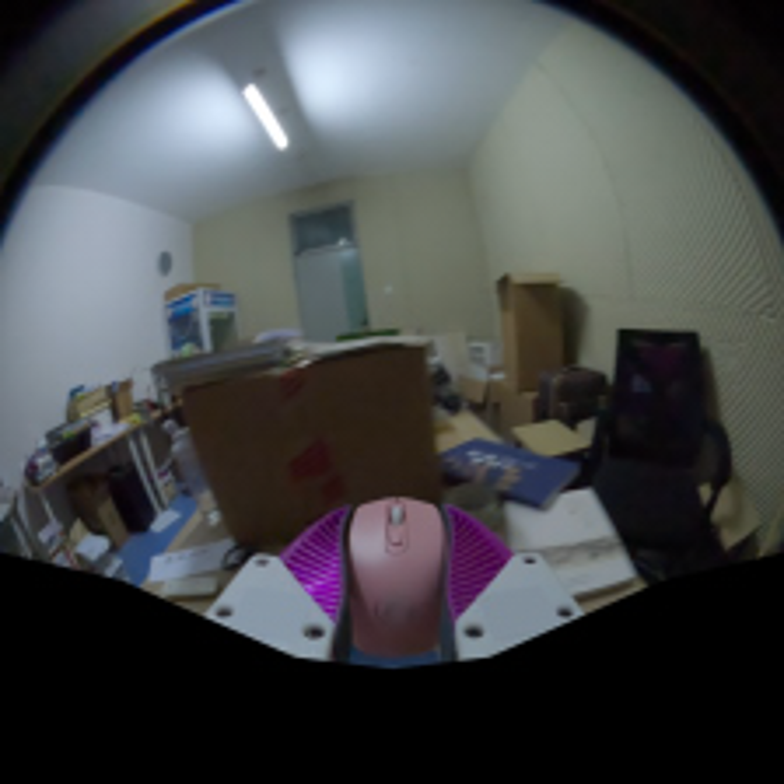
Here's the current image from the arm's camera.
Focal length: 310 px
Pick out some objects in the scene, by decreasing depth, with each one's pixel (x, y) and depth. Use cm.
tall cardboard box: [530, 302]; 184.5 cm
white paper sheet: [166, 519]; 162.8 cm
black bag: [572, 397]; 152.4 cm
dark blue book: [516, 474]; 56.0 cm
large cardboard box: [281, 449]; 45.3 cm
white paper sheet: [208, 558]; 43.2 cm
white paper sheet: [579, 516]; 40.3 cm
open white book: [575, 533]; 36.6 cm

